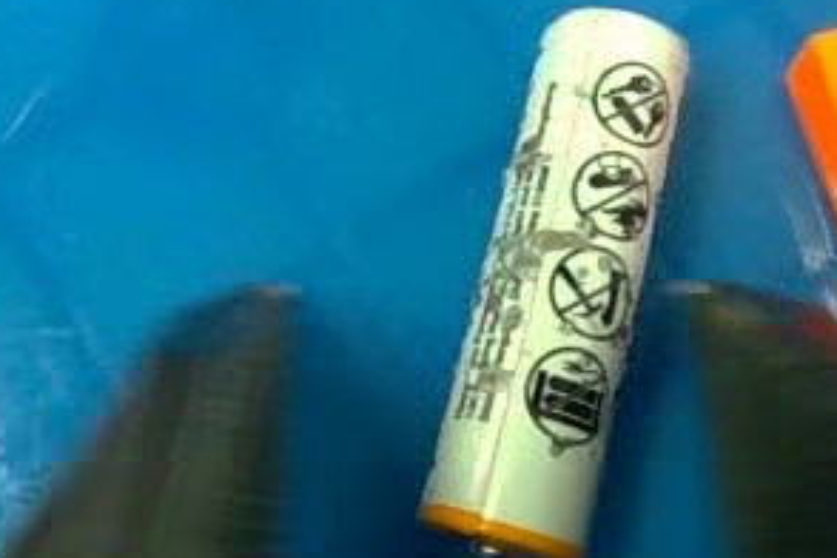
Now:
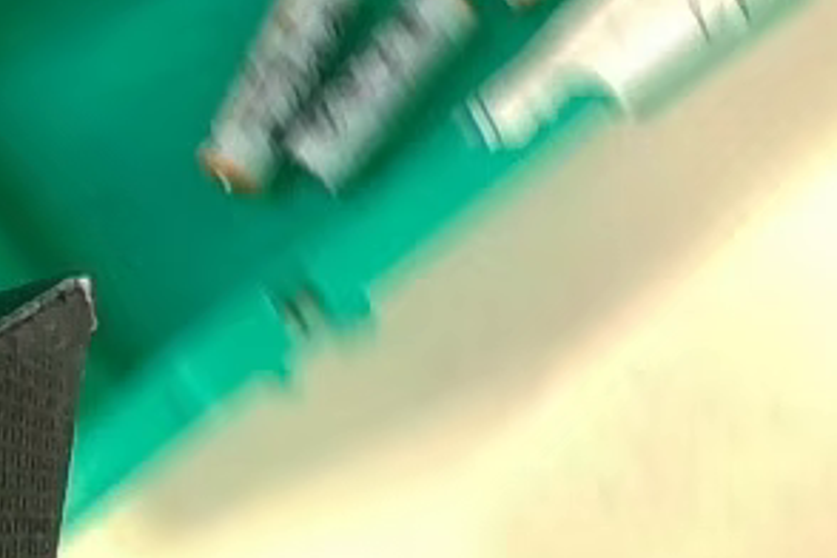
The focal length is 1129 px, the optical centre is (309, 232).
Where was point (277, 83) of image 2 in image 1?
out of view
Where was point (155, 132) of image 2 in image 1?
out of view
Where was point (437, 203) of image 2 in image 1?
out of view
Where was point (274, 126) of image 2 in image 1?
out of view
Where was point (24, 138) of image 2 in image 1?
out of view
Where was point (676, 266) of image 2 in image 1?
out of view
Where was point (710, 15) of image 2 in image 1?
out of view
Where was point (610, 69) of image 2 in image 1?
out of view
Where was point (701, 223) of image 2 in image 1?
out of view
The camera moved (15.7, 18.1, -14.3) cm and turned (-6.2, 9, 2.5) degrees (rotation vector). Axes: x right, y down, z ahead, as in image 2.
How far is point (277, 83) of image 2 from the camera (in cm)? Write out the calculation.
Match in image 1: out of view, so can't triangulate
Depth by eye ≈ 23.5 cm
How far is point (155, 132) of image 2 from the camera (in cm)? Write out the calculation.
Match in image 1: out of view, so can't triangulate
Depth by eye ≈ 24.6 cm
